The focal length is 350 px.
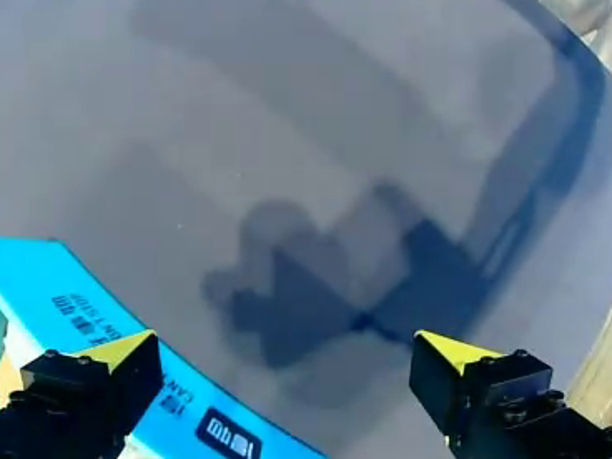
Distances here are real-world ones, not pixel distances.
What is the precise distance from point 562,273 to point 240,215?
1.203 ft

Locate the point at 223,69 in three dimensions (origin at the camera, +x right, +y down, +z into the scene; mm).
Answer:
(-84, -165, 328)

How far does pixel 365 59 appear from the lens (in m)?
0.334

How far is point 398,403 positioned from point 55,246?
0.383 meters

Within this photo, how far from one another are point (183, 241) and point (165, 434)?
17.9cm

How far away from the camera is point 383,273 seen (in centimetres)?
32.2

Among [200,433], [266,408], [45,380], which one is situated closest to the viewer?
[45,380]

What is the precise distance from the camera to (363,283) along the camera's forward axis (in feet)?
1.052

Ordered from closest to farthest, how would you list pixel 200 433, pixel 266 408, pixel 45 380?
pixel 45 380 < pixel 200 433 < pixel 266 408

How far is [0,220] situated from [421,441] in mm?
547

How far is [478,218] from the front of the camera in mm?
328

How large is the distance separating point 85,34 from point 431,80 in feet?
1.378

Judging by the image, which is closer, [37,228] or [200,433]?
[200,433]

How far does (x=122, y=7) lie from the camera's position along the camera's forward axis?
33.0cm

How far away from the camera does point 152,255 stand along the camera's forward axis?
31.5cm

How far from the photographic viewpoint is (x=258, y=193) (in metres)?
0.322

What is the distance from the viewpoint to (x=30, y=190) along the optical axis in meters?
0.313

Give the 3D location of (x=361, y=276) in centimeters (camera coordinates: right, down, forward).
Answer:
(5.1, 4.4, 32.1)

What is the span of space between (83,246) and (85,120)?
0.460 ft

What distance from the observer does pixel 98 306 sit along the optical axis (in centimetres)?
27.5

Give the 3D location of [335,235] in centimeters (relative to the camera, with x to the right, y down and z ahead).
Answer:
(2.7, 0.5, 32.2)

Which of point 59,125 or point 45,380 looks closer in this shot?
point 45,380
